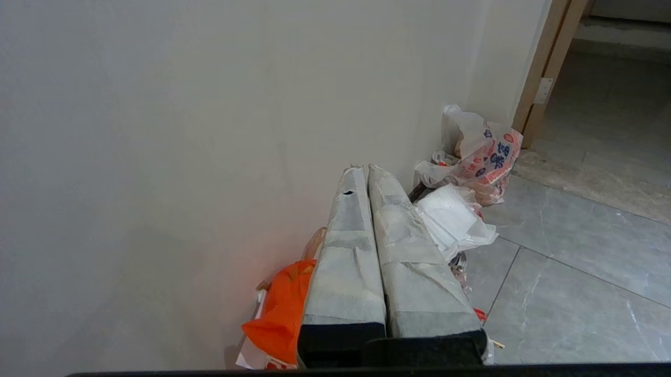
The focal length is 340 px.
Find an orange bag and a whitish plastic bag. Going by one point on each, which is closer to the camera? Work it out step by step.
Orange bag: at (271, 331), depth ≈ 52.6 cm
Whitish plastic bag: at (448, 210), depth ≈ 95.1 cm
Compare the depths: 52.6 < 95.1
Closer to the camera: orange bag
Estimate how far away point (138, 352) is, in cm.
47.1
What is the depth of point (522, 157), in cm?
139.7
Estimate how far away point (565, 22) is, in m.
1.119
